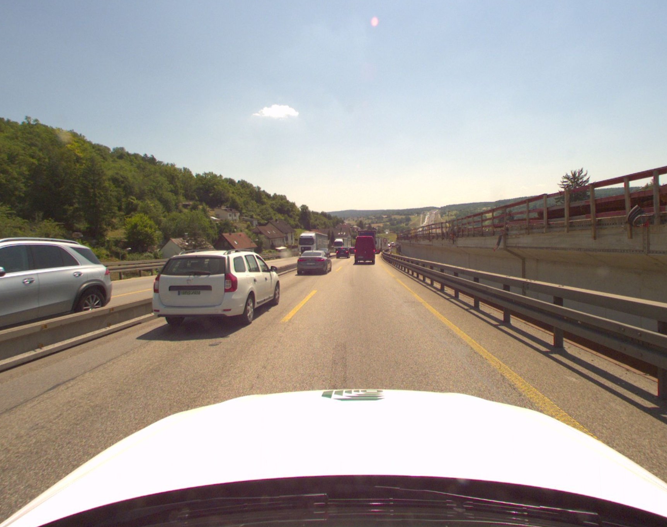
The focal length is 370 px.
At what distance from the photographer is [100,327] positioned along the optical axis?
274 inches

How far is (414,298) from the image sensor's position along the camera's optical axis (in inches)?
454

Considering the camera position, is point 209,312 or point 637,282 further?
point 637,282

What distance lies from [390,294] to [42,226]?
79318 millimetres

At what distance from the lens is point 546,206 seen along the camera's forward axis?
1588 centimetres

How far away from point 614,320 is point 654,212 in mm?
9026

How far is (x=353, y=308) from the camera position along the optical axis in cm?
960

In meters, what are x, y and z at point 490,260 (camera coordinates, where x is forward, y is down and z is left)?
(26.00, -0.20, -11.13)

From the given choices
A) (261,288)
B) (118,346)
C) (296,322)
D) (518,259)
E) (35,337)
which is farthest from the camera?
(518,259)

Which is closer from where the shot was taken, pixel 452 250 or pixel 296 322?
pixel 296 322

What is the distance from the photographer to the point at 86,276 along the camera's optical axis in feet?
25.6

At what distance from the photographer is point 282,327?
7.41 meters

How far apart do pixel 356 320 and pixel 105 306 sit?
4819 mm

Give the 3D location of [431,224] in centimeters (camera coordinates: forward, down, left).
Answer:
(3989, -419, -1070)

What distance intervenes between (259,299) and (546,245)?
1381cm

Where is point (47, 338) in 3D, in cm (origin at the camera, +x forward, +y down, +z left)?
(584, 110, 427)

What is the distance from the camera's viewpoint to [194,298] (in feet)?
21.3

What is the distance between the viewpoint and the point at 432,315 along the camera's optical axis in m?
8.54

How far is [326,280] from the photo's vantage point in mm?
18340

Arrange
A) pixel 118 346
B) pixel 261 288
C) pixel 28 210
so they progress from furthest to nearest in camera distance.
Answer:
pixel 28 210 → pixel 261 288 → pixel 118 346

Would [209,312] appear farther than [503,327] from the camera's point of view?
No

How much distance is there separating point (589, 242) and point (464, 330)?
9.70 m

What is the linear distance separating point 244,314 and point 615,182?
12199mm
